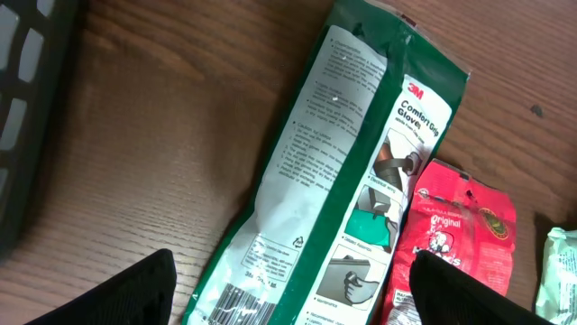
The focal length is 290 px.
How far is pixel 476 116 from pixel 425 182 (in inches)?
3.67

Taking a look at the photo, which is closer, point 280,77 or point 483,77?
point 280,77

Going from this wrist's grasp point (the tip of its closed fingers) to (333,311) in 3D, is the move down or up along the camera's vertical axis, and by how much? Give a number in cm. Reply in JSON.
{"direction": "down", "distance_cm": 7.5}

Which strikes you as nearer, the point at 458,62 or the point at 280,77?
the point at 280,77

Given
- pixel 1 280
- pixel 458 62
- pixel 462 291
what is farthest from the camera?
pixel 458 62

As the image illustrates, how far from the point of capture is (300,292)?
20.1 cm

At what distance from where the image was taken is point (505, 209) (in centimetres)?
25.1

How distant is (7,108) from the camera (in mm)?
145

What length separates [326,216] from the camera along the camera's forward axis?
0.20m

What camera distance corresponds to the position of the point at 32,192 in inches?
7.61

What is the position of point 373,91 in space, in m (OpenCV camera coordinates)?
(0.060, -0.052, 0.213)

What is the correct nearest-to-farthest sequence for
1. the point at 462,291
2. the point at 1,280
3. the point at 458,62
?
the point at 462,291
the point at 1,280
the point at 458,62

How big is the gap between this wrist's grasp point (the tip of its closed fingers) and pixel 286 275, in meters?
0.11

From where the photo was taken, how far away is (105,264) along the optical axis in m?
0.20

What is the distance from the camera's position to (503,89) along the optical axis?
27.1 centimetres

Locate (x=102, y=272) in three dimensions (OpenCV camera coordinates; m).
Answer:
(-0.131, 0.075, 0.201)

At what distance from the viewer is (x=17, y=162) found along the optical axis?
0.541 ft

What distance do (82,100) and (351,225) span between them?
207 mm

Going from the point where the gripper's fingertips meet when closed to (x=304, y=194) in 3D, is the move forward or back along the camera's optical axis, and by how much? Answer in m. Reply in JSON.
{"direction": "forward", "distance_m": 0.101}

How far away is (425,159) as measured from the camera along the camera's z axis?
0.24m

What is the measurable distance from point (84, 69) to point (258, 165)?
13.8cm

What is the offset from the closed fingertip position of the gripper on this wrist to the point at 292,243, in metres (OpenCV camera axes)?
(0.002, 0.020, 0.100)

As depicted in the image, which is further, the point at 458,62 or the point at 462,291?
the point at 458,62

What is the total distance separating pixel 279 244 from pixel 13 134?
0.16 metres

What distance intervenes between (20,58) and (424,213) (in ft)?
0.87

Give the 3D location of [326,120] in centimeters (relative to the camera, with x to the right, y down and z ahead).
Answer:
(2.4, -2.9, 20.2)

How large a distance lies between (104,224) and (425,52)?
0.28 meters
